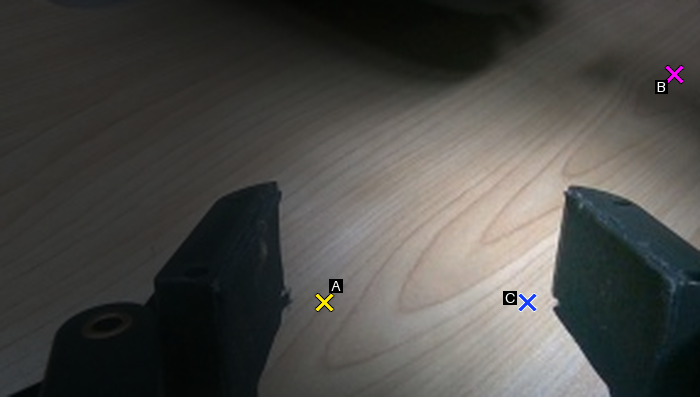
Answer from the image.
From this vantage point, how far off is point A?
157 mm

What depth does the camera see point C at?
163 mm

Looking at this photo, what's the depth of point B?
251 mm

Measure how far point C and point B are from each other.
163 mm

